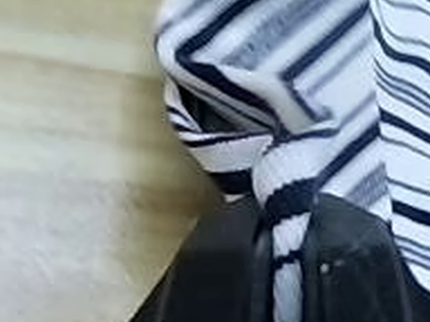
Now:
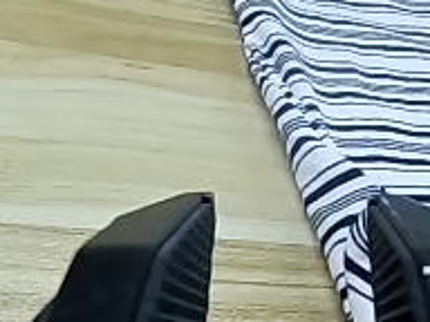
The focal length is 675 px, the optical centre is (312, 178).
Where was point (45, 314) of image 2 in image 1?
on the gripper
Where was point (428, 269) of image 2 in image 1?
on the gripper
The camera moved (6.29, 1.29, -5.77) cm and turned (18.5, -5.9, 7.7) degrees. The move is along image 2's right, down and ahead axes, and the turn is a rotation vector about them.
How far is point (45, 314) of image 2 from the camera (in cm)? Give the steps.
In image 1: it moves with the camera, so can't triangulate
Estimated depth ≈ 6.8 cm
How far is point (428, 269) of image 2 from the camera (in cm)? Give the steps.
In image 1: it moves with the camera, so can't triangulate
Estimated depth ≈ 7.2 cm
